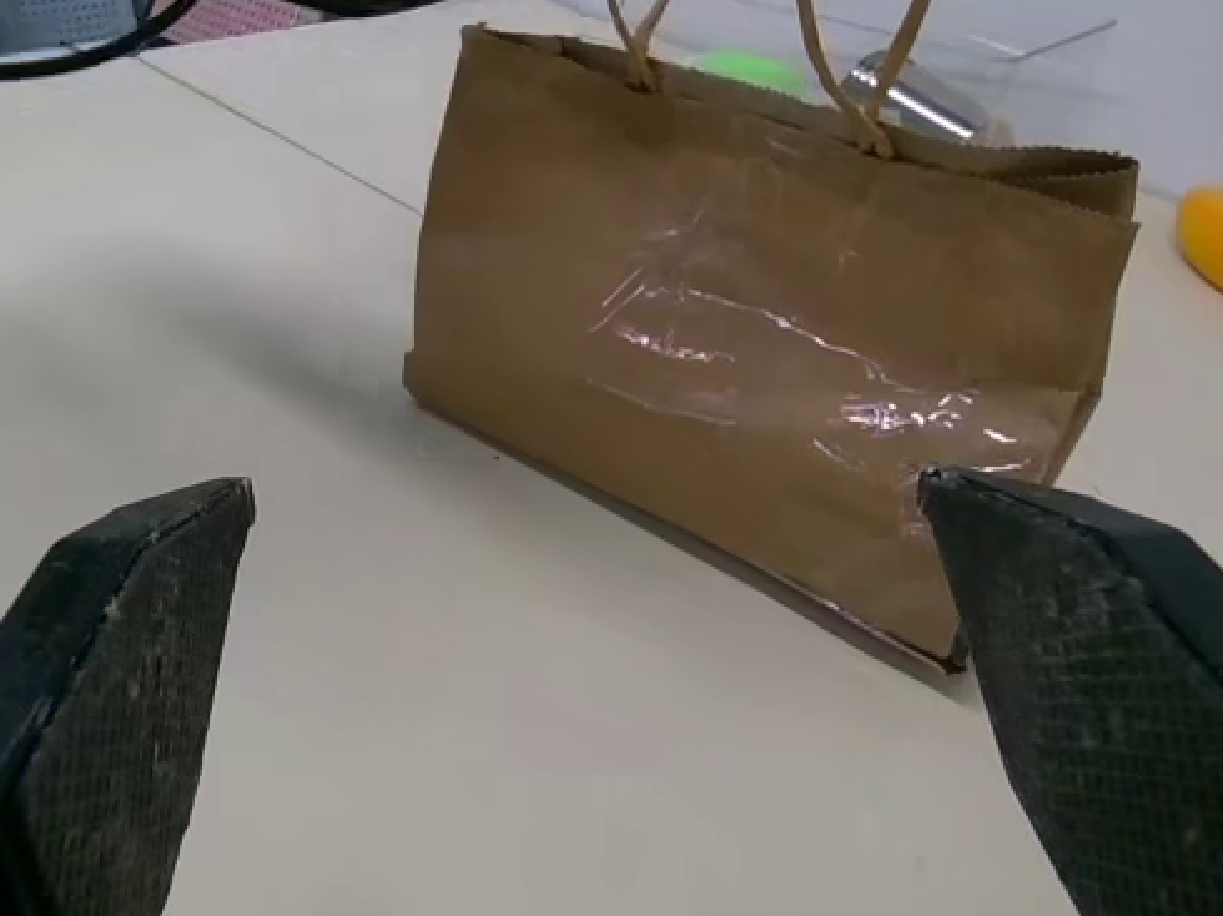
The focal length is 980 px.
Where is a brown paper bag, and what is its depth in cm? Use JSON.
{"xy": [730, 303], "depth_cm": 30.0}
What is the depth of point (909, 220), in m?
0.269
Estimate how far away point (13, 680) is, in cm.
6.4
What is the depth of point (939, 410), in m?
0.272
